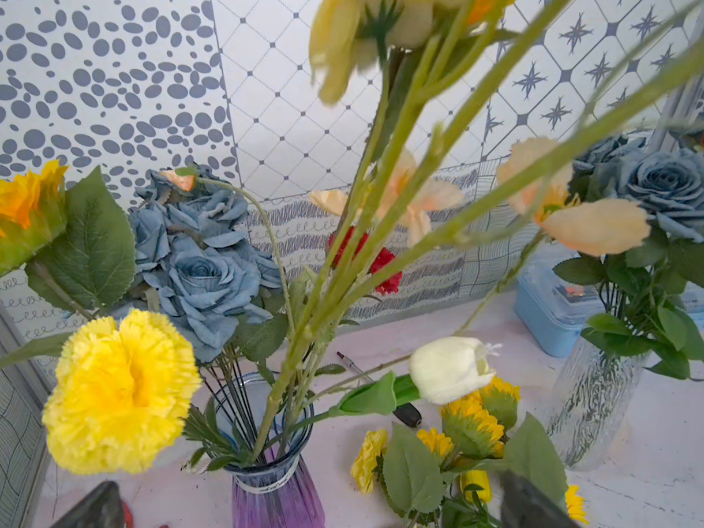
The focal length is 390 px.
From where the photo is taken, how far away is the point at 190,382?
0.153 meters

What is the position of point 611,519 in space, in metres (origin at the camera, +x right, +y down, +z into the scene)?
(0.307, 0.286, 0.485)

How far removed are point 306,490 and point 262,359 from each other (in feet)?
0.505

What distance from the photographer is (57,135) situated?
1.510ft

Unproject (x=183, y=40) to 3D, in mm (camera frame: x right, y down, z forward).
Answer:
(-208, -256, 468)

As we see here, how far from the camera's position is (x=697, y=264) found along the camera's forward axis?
0.359m

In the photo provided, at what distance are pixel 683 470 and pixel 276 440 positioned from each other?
553mm

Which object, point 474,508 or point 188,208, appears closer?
point 188,208

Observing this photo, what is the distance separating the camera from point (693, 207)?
1.170ft

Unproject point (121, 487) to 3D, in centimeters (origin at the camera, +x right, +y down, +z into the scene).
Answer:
(-31.5, 28.6, 48.8)

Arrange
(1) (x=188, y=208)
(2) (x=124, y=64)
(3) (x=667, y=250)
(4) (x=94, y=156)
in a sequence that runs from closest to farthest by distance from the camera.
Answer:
1. (1) (x=188, y=208)
2. (3) (x=667, y=250)
3. (2) (x=124, y=64)
4. (4) (x=94, y=156)

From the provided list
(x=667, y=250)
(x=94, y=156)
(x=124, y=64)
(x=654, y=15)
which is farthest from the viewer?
(x=654, y=15)

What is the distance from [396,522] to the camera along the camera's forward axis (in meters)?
0.470

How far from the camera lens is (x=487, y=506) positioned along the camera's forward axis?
46.2 cm

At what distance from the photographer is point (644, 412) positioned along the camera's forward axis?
0.610m

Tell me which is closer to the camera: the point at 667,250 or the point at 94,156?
the point at 667,250

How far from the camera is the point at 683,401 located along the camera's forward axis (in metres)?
0.627

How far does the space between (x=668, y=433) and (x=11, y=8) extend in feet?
3.144

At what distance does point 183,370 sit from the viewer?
15.2 centimetres

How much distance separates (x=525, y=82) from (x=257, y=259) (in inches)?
21.99

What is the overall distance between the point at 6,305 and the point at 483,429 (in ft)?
2.242

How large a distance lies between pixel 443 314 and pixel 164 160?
0.558 meters
